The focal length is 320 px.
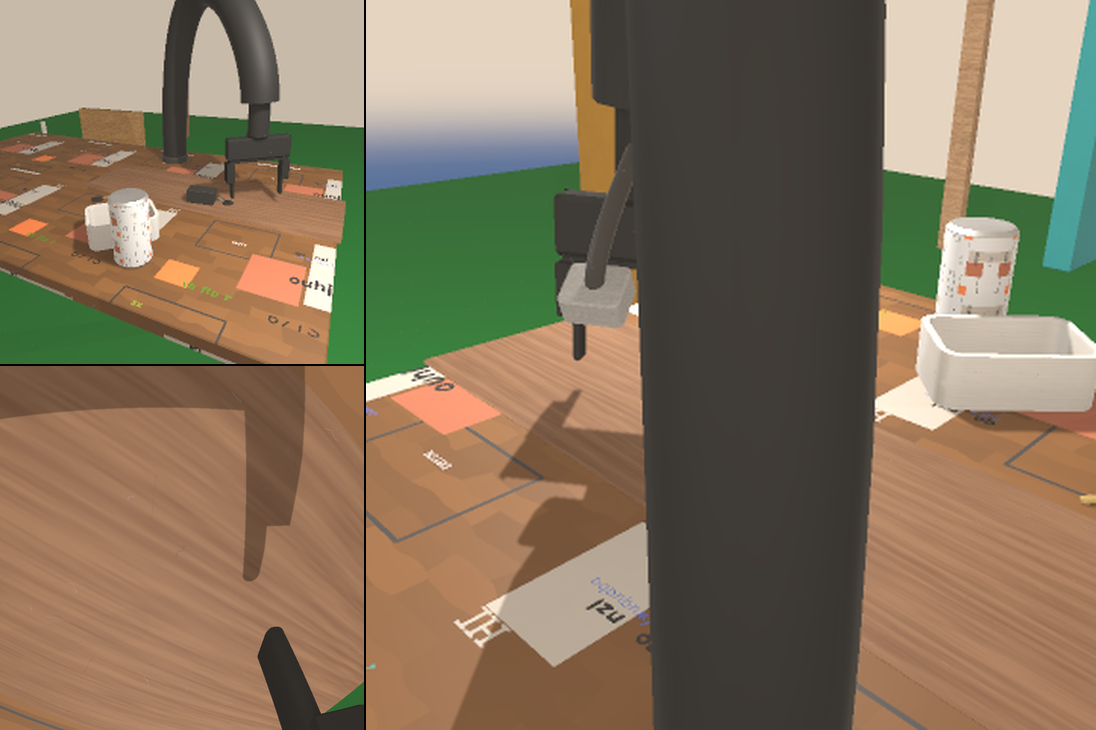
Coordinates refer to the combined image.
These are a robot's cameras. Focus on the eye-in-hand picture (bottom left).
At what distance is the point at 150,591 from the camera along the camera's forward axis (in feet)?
0.412

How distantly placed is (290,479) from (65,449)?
79mm

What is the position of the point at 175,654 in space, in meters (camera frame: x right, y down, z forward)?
(-0.002, 0.050, 0.145)

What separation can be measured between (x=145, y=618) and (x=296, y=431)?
0.308ft

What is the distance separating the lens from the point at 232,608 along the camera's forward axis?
0.448ft

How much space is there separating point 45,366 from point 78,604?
9.0 cm

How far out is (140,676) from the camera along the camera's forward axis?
0.150 metres

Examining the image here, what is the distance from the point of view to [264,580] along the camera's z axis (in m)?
0.132

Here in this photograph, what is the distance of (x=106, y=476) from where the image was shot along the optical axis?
0.331 feet

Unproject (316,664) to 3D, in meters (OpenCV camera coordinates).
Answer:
(0.081, 0.067, 0.170)

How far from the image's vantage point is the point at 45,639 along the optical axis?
13.0 cm

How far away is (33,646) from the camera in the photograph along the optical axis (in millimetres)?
131

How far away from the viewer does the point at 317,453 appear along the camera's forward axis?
0.109 meters

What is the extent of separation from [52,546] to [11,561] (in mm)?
19

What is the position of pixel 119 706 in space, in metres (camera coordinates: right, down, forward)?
(-0.032, 0.088, 0.161)

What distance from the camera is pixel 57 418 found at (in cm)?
8.9
